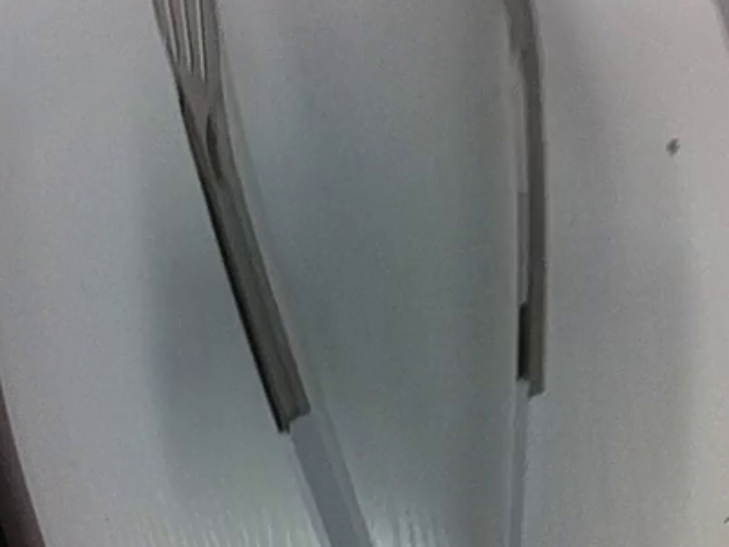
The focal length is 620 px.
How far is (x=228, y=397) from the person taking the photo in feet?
0.56

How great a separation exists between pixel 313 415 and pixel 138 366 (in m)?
0.06

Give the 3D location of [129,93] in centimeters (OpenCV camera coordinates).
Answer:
(-7.3, -5.6, 18.0)

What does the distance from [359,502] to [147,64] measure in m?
0.15

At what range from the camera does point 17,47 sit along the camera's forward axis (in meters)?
0.19

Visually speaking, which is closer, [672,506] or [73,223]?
[672,506]

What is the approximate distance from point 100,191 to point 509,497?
5.92 inches

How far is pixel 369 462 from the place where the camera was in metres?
0.17

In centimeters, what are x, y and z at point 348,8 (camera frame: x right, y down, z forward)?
(-0.5, -7.9, 17.4)

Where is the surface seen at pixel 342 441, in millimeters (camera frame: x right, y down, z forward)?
(-6, 46, 167)

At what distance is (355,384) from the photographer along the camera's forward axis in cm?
16.8

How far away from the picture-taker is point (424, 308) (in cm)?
16.7

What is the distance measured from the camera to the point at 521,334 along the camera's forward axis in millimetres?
164

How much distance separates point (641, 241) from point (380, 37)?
94mm

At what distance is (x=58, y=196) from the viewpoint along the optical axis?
181 mm

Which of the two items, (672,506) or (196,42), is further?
(196,42)

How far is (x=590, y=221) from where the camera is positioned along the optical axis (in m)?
0.16

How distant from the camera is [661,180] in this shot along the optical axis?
0.531 ft

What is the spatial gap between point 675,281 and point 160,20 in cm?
17.4

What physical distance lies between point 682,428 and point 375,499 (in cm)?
9.0
